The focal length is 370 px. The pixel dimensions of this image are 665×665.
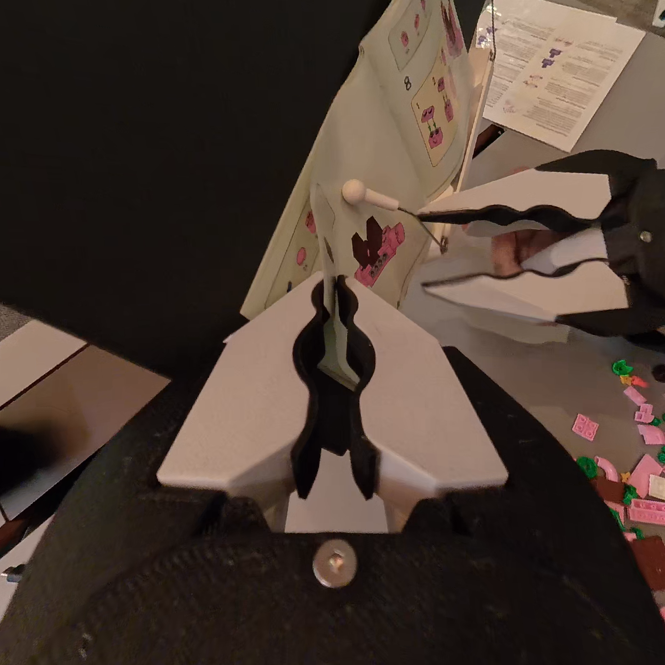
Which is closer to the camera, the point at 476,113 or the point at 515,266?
the point at 515,266

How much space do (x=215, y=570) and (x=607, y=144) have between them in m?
0.576

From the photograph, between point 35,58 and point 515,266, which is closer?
point 35,58

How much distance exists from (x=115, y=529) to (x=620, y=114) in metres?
0.632

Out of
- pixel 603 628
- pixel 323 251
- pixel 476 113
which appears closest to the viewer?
pixel 603 628

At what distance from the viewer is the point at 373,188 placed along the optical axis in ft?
0.535

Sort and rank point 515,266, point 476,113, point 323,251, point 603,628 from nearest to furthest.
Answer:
1. point 603,628
2. point 323,251
3. point 515,266
4. point 476,113

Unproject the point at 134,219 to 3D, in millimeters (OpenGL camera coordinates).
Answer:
(-46, 27, -85)

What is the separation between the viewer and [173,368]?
0.103 m

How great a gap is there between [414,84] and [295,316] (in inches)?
6.35

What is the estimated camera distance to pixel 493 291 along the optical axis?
17.1 cm

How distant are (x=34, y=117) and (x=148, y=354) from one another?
0.053m

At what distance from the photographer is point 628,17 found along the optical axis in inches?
61.30

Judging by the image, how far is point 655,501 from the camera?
29.0 cm

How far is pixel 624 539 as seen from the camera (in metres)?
0.057

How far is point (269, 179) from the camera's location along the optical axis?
11.9 cm

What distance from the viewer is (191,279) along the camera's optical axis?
101 mm

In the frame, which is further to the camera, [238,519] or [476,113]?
[476,113]

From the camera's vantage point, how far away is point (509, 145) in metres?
0.432

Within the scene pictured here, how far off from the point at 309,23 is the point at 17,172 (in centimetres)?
11.2

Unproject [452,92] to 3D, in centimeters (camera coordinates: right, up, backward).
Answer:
(7.8, 15.6, -22.7)

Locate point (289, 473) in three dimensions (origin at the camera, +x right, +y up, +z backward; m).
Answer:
(-0.008, -0.026, -0.072)
